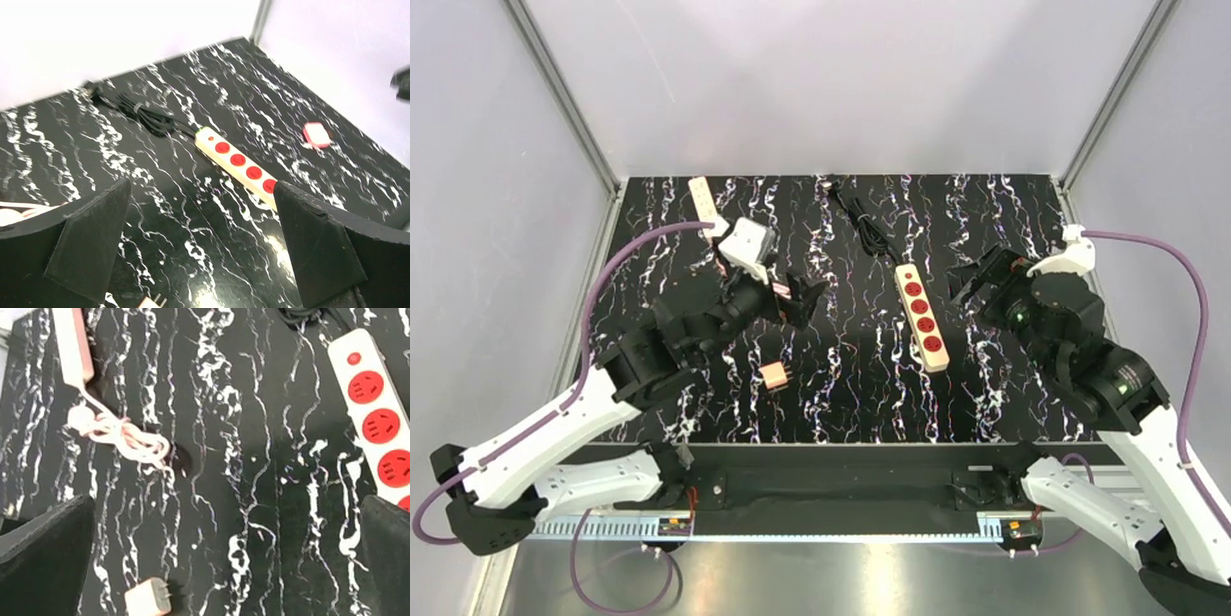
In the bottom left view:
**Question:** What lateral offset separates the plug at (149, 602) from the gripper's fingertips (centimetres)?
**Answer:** It's 9.2 cm to the left.

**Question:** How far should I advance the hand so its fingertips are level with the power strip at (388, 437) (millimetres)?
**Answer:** Close to 206 mm.

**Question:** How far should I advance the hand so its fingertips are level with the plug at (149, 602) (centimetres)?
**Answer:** Around 13.0 cm forward.

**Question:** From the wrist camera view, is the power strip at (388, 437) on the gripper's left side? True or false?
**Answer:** False

